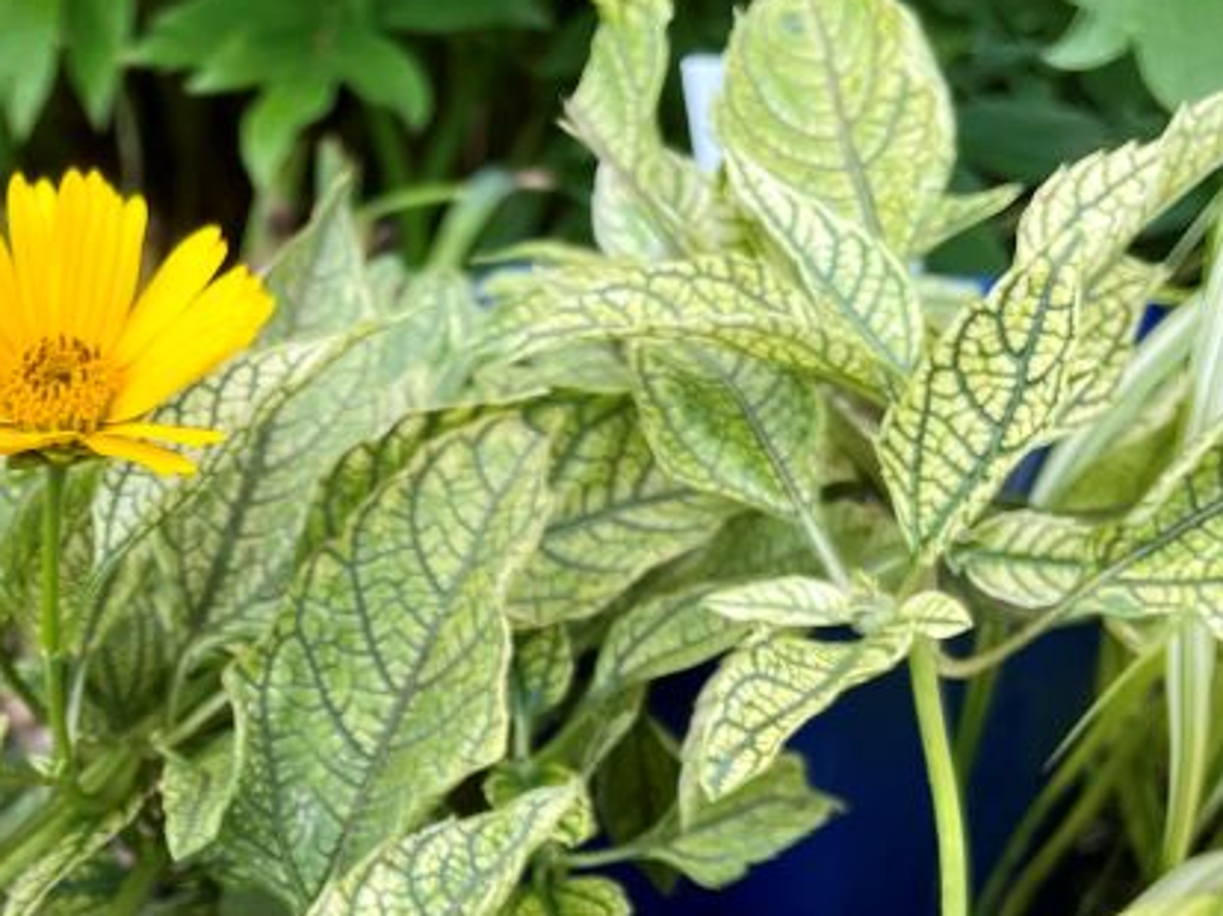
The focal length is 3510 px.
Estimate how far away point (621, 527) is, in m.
0.428
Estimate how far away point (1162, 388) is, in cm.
45.9
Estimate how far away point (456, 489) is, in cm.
40.2
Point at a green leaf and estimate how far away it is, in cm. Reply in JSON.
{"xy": [388, 663], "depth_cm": 40.5}
